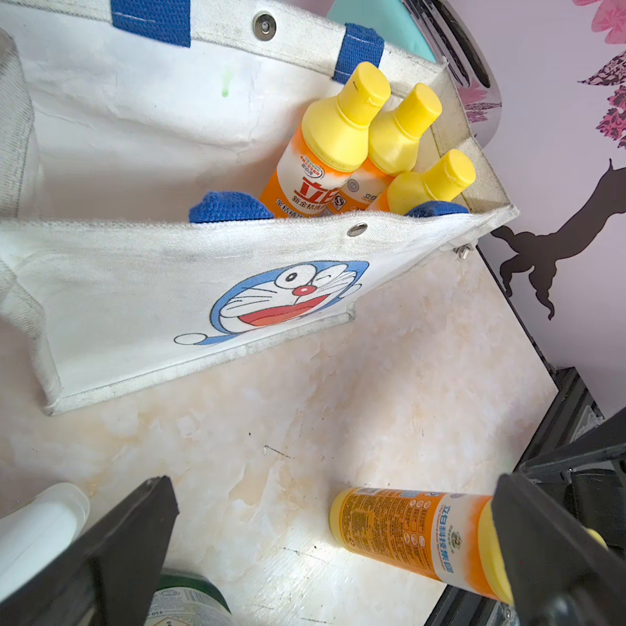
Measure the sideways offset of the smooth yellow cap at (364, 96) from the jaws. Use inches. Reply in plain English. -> Measured sideways from the fingers, the position of the smooth yellow cap at (364, 96) is 0.9 inches to the right.
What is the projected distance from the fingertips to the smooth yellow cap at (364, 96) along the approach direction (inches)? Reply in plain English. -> The forward offset of the smooth yellow cap at (364, 96) from the gripper's fingertips along the gripper's pointing direction is 7.7 inches.
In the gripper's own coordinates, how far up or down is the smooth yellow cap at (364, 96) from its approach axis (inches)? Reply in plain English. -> To bring the jaws onto the smooth yellow cap at (364, 96) vertically in the wrist view, the gripper should travel 3.8 inches up.
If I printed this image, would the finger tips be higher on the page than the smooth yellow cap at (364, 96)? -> No.
